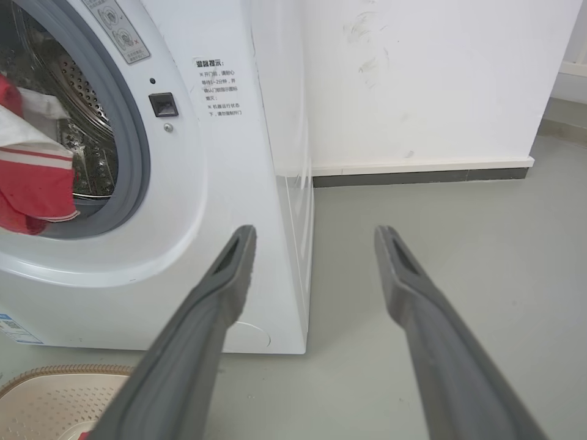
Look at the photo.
Prompt: Tell me which of the washing machine located at column 225, row 184 and the basket located at column 42, row 397 is more distant from the lens.
Response: Measured from the camera, the farther of the washing machine located at column 225, row 184 and the basket located at column 42, row 397 is the basket.

Prompt: Tell me which of the surface at column 367, row 404 and the surface at column 452, row 154 is more distant from the lens.
Response: Measured from the camera, the farther of the surface at column 367, row 404 and the surface at column 452, row 154 is the surface at column 452, row 154.

Prompt: Tell me which of the surface at column 258, row 159 and the dark skirting strip located at column 421, row 177 is more distant from the lens.
Response: Measured from the camera, the farther of the surface at column 258, row 159 and the dark skirting strip located at column 421, row 177 is the dark skirting strip located at column 421, row 177.

Prompt: Tell me which of the surface at column 388, row 211 and the surface at column 574, row 65 is more distant from the lens.
Response: Measured from the camera, the farther of the surface at column 388, row 211 and the surface at column 574, row 65 is the surface at column 574, row 65.

Prompt: Tell me which of the surface at column 345, row 252 and the surface at column 119, row 317 is more distant from the lens.
Response: Measured from the camera, the farther of the surface at column 345, row 252 and the surface at column 119, row 317 is the surface at column 345, row 252.

Prompt: Let me check the distance from the surface at column 119, row 317 to the basket located at column 42, row 397.
Response: The distance separating the surface at column 119, row 317 and the basket located at column 42, row 397 is roughly 15.7 centimeters.

Prompt: Between the dark skirting strip located at column 421, row 177 and the washing machine located at column 225, row 184, what's the distance?
Response: From the dark skirting strip located at column 421, row 177 to the washing machine located at column 225, row 184 it is 79.2 centimeters.

